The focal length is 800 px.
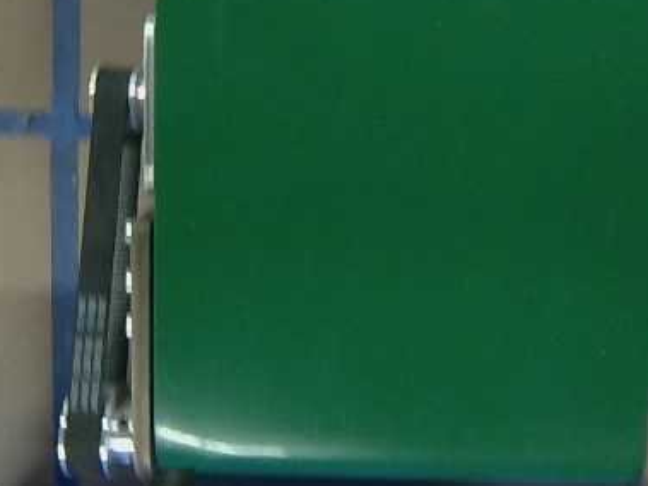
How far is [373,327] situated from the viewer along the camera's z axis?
0.774 ft

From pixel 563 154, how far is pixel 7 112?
0.659 ft

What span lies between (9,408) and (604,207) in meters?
0.238

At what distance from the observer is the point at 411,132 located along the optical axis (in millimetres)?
222

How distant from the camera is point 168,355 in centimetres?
23.9

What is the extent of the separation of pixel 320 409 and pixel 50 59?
0.161 m

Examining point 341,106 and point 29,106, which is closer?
point 341,106

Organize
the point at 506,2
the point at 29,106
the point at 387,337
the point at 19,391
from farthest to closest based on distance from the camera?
the point at 19,391
the point at 29,106
the point at 387,337
the point at 506,2

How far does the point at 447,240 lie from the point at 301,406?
0.217 ft

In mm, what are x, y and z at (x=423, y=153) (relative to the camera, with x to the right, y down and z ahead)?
(28, -25, 223)

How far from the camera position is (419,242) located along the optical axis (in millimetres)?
229

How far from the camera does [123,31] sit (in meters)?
0.290

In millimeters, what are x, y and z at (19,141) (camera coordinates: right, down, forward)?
(-112, -38, 300)

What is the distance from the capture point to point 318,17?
216mm

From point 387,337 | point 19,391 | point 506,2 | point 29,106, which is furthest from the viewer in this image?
point 19,391

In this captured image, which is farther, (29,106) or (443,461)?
(29,106)

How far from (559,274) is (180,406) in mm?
119

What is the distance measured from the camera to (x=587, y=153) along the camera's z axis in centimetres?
22.0

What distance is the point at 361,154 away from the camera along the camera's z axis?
22.4 centimetres

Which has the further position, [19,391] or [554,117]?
[19,391]

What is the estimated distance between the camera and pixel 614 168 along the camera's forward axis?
221 millimetres

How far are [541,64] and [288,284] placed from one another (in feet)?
0.314

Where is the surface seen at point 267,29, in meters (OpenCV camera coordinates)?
(-0.016, -0.059, 0.217)
